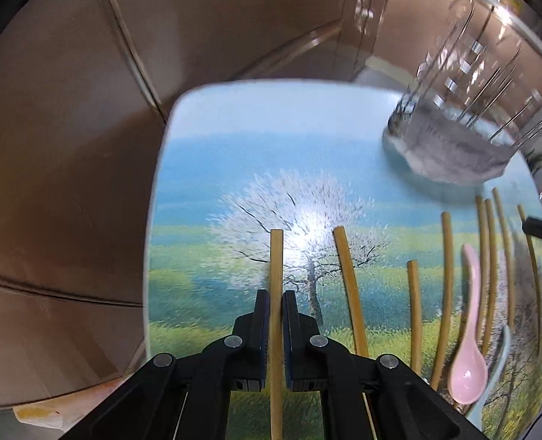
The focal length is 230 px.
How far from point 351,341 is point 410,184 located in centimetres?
16.9

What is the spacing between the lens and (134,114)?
189 millimetres

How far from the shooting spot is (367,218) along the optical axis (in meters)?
0.194

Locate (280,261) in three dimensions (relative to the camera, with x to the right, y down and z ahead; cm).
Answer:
(0.7, 3.2, 17.4)

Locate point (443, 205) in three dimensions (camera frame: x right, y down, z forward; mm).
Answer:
(191, -19, 200)

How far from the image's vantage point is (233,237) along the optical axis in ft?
0.614

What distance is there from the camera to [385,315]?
0.161 m

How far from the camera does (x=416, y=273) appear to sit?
17.0 centimetres

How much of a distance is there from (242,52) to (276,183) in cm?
22.2

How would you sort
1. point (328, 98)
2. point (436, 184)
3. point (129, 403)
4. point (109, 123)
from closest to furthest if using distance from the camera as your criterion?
point (129, 403) → point (109, 123) → point (436, 184) → point (328, 98)

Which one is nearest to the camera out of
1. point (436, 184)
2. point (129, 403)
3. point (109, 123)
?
point (129, 403)

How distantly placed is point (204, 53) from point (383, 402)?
0.325 m

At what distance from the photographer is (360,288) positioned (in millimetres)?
171

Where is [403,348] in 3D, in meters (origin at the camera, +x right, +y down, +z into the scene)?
(0.115, 0.109, 0.149)

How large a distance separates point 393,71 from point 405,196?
3.832 ft

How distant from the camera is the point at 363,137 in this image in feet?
0.756

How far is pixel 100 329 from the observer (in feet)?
0.947

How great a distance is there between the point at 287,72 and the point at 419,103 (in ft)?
1.071

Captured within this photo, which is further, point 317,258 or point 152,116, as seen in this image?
point 152,116

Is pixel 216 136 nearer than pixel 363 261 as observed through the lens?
No

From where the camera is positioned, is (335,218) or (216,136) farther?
(216,136)

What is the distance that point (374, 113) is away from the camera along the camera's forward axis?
9.76 inches

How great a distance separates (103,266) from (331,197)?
30.5 cm
